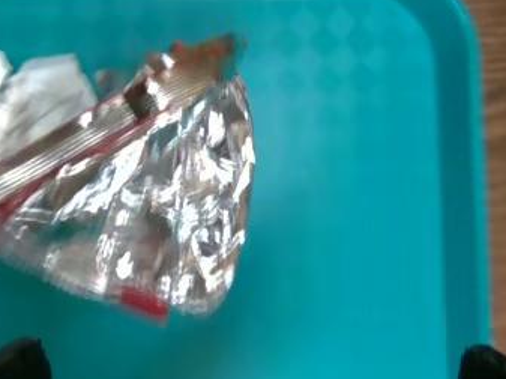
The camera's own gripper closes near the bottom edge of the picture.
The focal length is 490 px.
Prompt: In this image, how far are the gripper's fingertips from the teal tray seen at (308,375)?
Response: 160 mm

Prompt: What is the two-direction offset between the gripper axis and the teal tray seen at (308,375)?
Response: 27 mm right, 116 mm down

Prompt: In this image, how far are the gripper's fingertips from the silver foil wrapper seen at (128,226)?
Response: 88 mm

